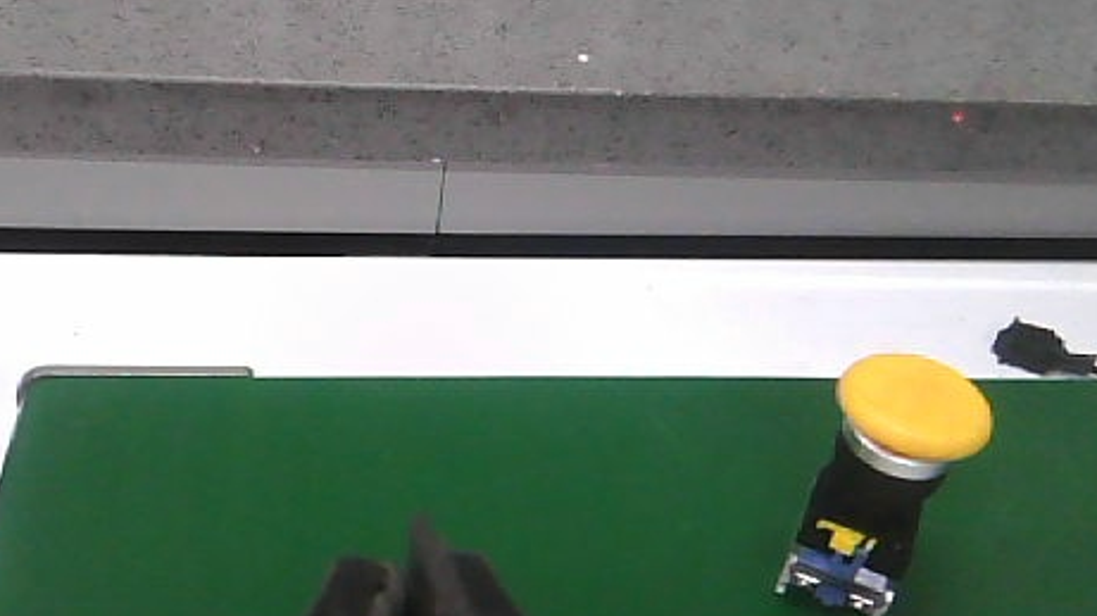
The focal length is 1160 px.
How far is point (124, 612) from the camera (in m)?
0.331
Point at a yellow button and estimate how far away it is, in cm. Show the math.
Location: (907, 403)
Edges: (843, 407), (988, 407)
Size in pixels = 988 − 843 = 145 px
Physical size ≈ 3.8 cm
Depth = focal length × physical size / size in pixels = 1160 × 3.8 / 145 = 30.4 cm
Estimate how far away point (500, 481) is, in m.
0.377
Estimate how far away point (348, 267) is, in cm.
57.7
